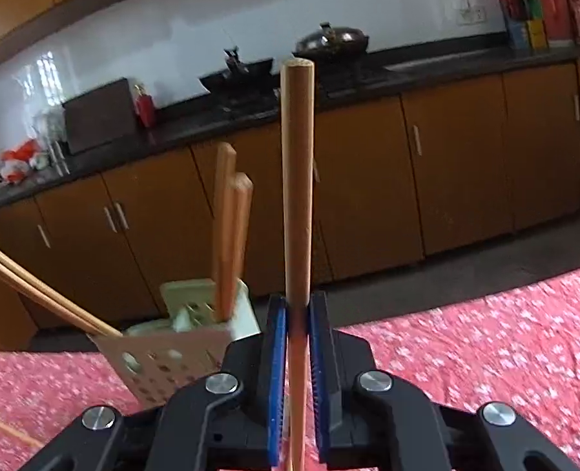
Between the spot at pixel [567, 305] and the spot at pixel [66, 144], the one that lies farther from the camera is the spot at pixel [66, 144].
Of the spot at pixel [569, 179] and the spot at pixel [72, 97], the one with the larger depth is the spot at pixel [72, 97].
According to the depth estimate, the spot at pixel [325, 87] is 1.4 m from the camera.
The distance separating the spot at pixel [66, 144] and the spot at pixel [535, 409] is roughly 2.3 m.
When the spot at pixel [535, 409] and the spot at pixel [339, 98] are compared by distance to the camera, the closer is the spot at pixel [535, 409].
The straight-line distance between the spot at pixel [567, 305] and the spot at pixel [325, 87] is 1.3 m.
